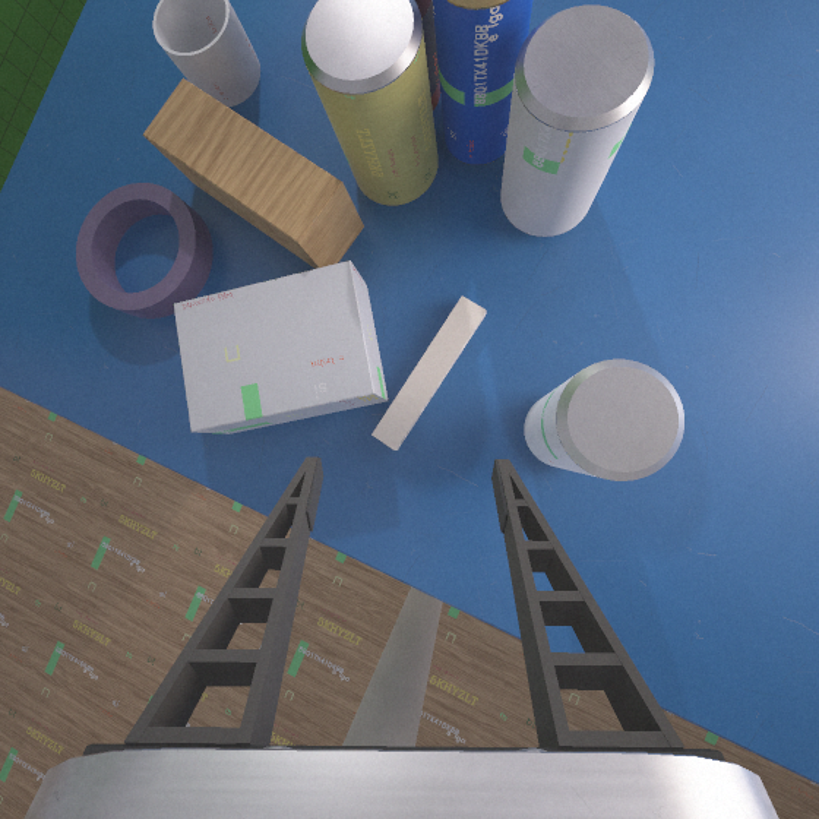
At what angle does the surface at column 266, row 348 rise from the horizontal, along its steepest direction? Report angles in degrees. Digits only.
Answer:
0
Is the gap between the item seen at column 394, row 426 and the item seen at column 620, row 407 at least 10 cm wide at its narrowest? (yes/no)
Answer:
no
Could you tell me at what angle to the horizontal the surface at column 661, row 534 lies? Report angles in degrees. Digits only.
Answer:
0
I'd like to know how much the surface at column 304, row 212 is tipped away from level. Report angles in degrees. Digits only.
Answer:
0
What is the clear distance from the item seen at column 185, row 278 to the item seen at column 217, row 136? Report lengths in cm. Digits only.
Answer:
2
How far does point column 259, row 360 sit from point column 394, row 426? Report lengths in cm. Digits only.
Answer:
10
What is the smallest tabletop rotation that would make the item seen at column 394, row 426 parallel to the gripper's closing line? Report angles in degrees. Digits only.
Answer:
57
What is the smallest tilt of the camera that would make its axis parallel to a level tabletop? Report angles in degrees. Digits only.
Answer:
81
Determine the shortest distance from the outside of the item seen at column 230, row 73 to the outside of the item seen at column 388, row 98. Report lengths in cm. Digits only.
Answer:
11
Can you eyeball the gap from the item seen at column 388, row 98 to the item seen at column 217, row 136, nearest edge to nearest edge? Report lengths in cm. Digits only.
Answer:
2
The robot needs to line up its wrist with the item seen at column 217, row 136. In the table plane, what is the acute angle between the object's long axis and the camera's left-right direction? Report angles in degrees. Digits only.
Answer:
36
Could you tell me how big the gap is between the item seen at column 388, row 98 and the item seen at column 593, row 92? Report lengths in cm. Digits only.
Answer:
5
